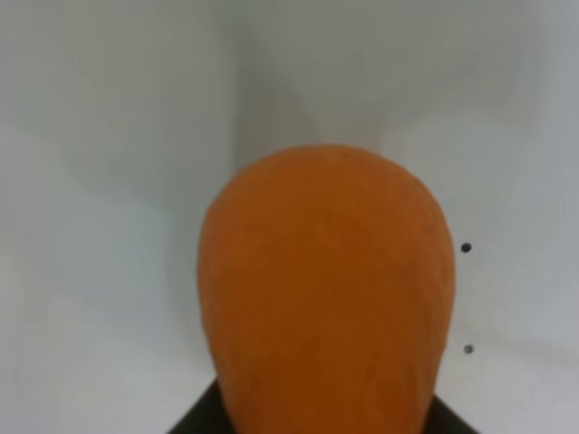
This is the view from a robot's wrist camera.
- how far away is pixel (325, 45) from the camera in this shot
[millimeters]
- 133 mm
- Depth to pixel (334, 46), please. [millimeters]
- 133 mm
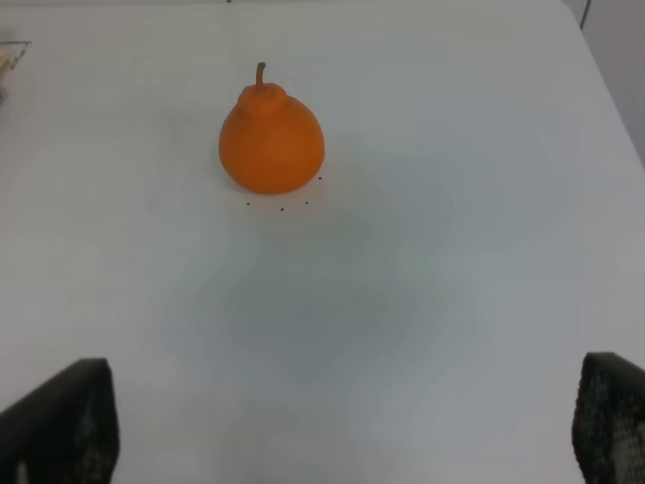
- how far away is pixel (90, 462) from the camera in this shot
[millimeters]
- 108 mm
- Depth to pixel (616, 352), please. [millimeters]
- 400 mm
